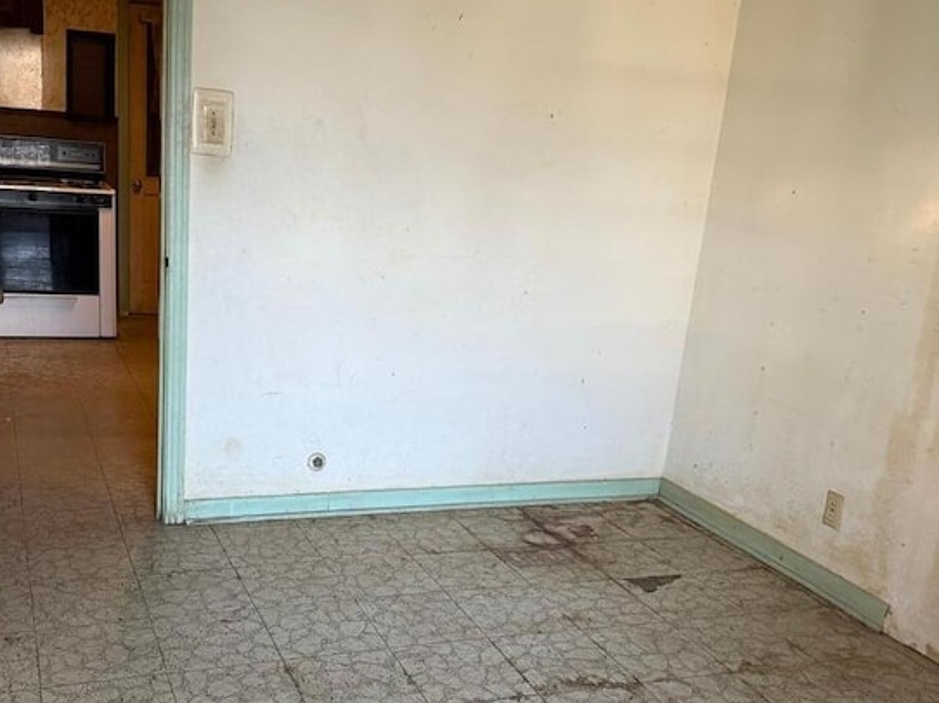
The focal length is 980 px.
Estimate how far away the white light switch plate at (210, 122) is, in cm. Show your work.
Opposite edges: (212, 89), (212, 156)
True size ≈ 21.6 cm
Apparent size = 156 - 89 = 67 px
Depth = focal length * true size / apparent size = 980 * 21.6 / 67 = 315.9 cm
